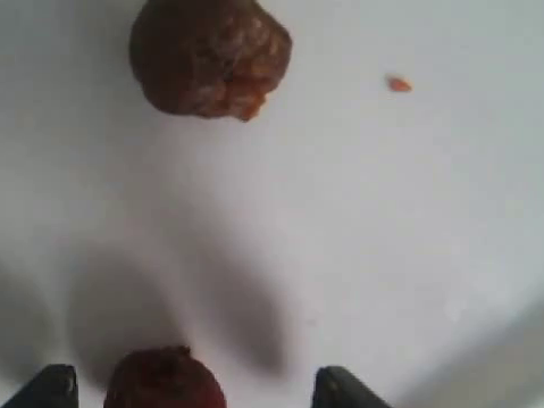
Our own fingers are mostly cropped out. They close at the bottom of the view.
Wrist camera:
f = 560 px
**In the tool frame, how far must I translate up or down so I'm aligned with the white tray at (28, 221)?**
Up 3.5 centimetres

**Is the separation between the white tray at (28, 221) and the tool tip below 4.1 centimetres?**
Nope

